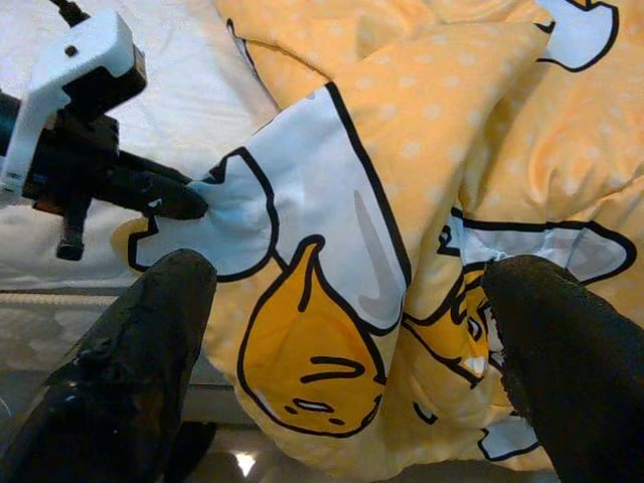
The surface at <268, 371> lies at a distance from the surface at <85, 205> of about 16.9 cm.
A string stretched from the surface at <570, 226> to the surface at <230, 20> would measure 33.0 cm.
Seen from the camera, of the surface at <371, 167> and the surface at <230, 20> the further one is the surface at <230, 20>.
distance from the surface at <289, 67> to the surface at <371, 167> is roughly 12.2 cm
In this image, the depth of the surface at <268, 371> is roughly 30.6 cm.
